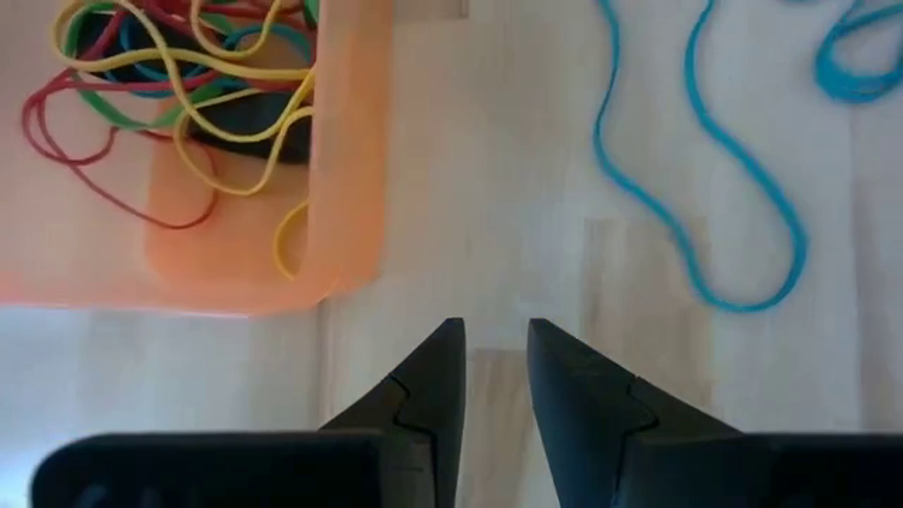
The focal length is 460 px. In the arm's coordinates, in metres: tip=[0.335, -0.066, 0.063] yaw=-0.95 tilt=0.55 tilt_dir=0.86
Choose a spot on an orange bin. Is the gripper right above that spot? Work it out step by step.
Orange bin: pixel (86, 258)
Going straight down, the gripper lands at: (507, 339)
Gap right in the image ≈ -0.187 m
Gap up in the image ≈ 0.036 m
Image right, in the arm's axes = (cos(yaw), sin(yaw)) = (cos(-0.95), sin(-0.95)) = (0.582, -0.813)
Image up, in the arm's axes = (-sin(yaw), cos(yaw)) = (0.813, 0.582)
Move = gap right × image right + gap up × image up = -0.187 × (0.582, -0.813) + 0.036 × (0.813, 0.582) = (-0.080, 0.173) m
Target = tip + move = (0.335, -0.066) + (-0.080, 0.173) = (0.255, 0.107) m
Length of the move = √((-0.080)² + 0.173²) = 0.191 m
Lined up (within 0.02 m)? 0.191 ≥ 0.02, so no
